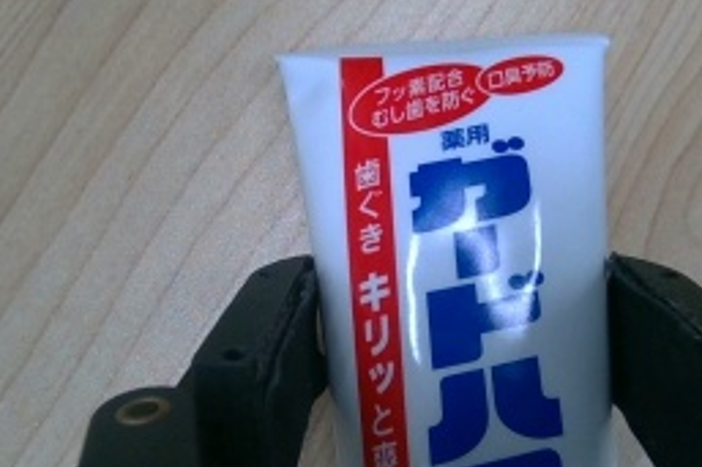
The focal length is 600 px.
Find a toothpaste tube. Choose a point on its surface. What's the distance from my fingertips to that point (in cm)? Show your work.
Where the fingertips would meet: pixel (449, 307), depth ≈ 11.4 cm
Toothpaste tube: pixel (449, 132), depth ≈ 9.8 cm
Forward = object depth - fingertip depth = 9.8 - 11.4 = -1.6 cm
Right of the fingertips ≈ -0.1 cm
Down from the fingertips ≈ -3.0 cm
Straight-line distance = √(forward² + right² + down²) = √((-1.6)² + (-0.1)² + (-3.0)²) = 3.4 cm
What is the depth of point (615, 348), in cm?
8.7
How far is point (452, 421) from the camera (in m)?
0.086
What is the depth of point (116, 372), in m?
0.113
